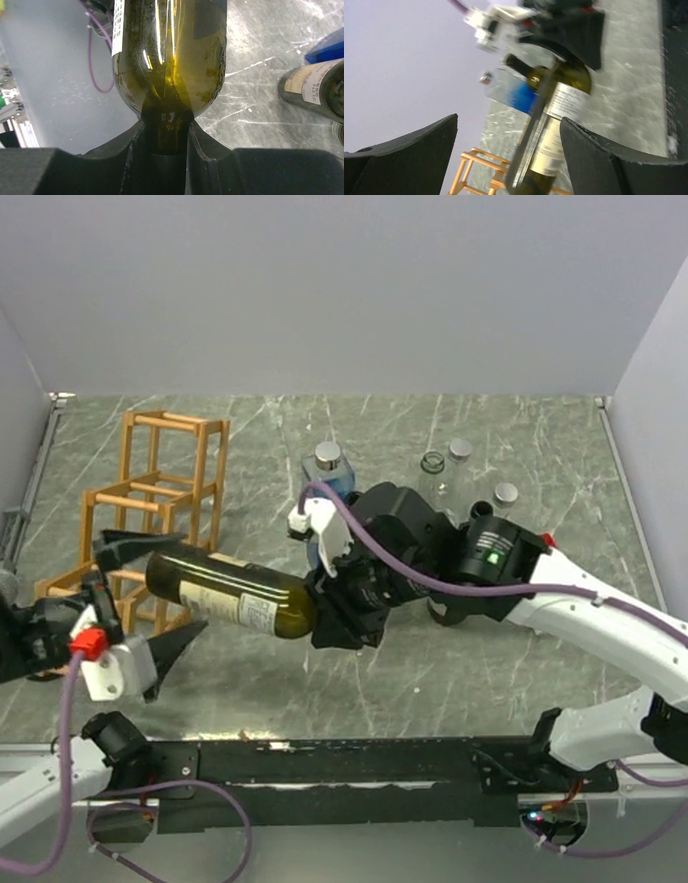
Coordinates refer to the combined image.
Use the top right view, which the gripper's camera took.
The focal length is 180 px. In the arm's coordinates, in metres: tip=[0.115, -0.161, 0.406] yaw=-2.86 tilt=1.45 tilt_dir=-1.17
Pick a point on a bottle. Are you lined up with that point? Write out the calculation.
Bottle: at (554, 134)
Going straight down, the gripper lands at: (631, 168)
Error right in the image ≈ -0.015 m
Error up in the image ≈ 0.015 m
Image right, in the arm's axes = (cos(yaw), sin(yaw)) = (cos(-2.86), sin(-2.86)) = (-0.961, -0.278)
Image up, in the arm's axes = (-sin(yaw), cos(yaw)) = (0.278, -0.961)
Move = error right × image right + error up × image up = -0.015 × (-0.961, -0.278) + 0.015 × (0.278, -0.961) = (0.019, -0.010) m
New position = tip + move = (0.115, -0.161) + (0.019, -0.010) = (0.134, -0.171) m
Distance to move = √(0.019² + (-0.010)²) = 0.021 m
Lined up (within 0.02 m)? 0.021 ≥ 0.02, so no
